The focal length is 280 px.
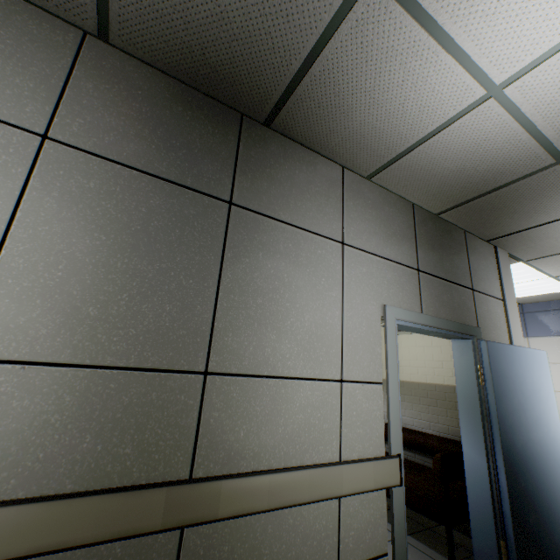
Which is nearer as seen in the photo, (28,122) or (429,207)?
(28,122)

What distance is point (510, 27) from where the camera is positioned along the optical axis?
4.39 ft

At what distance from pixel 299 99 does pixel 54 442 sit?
2.16 m

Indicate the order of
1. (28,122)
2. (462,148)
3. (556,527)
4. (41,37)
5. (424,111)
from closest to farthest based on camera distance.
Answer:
(28,122)
(41,37)
(424,111)
(462,148)
(556,527)

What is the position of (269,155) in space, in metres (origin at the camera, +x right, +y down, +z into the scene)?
(-0.07, -0.88, 1.98)

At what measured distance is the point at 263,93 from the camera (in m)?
1.76

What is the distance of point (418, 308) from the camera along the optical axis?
8.06ft

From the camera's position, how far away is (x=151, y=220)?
1.47 meters

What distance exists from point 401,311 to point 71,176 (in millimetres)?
2317

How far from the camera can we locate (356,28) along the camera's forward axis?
1389 mm

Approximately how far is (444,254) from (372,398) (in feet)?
5.81

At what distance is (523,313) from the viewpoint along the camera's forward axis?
229 inches

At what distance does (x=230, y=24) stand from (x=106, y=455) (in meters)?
2.09

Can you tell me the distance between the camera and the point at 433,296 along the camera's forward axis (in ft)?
8.57

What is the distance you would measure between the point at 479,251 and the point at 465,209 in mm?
802

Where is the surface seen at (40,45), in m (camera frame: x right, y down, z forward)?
(-1.19, -1.16, 1.39)

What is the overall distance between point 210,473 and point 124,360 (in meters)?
0.68

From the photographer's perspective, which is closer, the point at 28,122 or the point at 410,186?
the point at 28,122

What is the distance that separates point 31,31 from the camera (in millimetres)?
1379

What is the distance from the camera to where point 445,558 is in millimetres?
2732

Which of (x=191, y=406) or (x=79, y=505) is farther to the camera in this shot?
(x=191, y=406)

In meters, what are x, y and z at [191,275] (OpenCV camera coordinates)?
(-0.48, -0.03, 1.51)

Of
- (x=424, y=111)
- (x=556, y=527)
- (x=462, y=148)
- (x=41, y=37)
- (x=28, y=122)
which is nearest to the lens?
(x=28, y=122)
